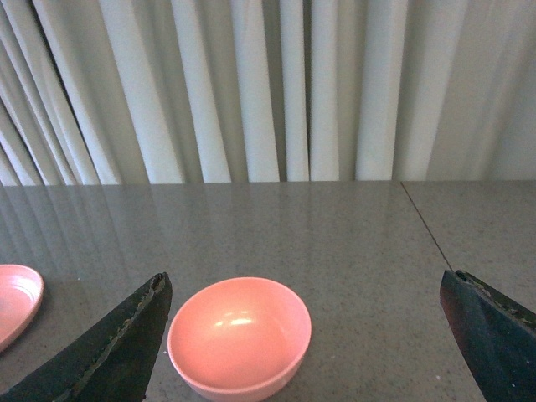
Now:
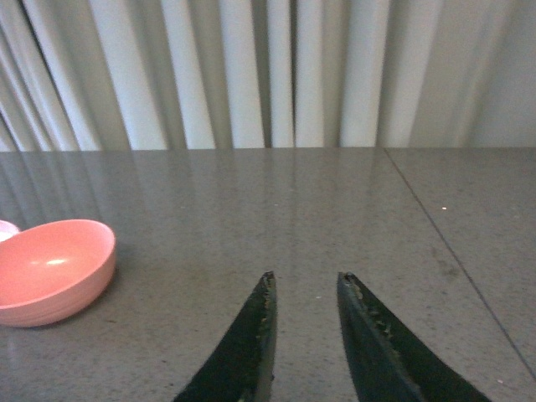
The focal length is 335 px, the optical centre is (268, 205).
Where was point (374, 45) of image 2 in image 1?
[390, 82]
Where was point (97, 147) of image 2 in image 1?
[117, 181]
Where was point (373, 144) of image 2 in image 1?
[389, 177]
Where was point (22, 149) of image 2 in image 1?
[46, 183]
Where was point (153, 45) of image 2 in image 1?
[171, 84]
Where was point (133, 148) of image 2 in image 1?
[151, 182]
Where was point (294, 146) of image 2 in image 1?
[309, 180]
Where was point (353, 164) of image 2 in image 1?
[369, 200]
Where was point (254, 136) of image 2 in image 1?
[269, 170]
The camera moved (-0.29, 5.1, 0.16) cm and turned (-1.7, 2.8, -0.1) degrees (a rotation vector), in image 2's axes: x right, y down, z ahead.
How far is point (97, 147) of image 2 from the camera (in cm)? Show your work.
Same point in image 1: (117, 181)
Lens distortion: small
Corrected for the turn = (117, 181) rotated by (1.7, -2.8, 0.1) degrees = (96, 170)
Parallax in y = 170 - 147 = 23 px
Pixels from centre = 170 - 205 = -35 px
Depth = (focal length * move down - pixels from centre * move ahead) / parallax = (335 * 5.1 - (-35) * 0.16) / 23 = (1708.5 - (-5.6)) / 23 = 1714.1 / 23 = 74.5 cm
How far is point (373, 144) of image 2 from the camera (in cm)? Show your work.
Same point in image 1: (389, 177)
Lens distortion: small
Corrected for the turn = (389, 177) rotated by (1.7, -2.8, 0.1) degrees = (371, 168)
Parallax in y = 168 - 144 = 24 px
Pixels from centre = 168 - 205 = -37 px
Depth = (focal length * move down - pixels from centre * move ahead) / parallax = (335 * 5.1 - (-37) * 0.16) / 24 = (1708.5 - (-5.92)) / 24 = 1714.42 / 24 = 71.4 cm
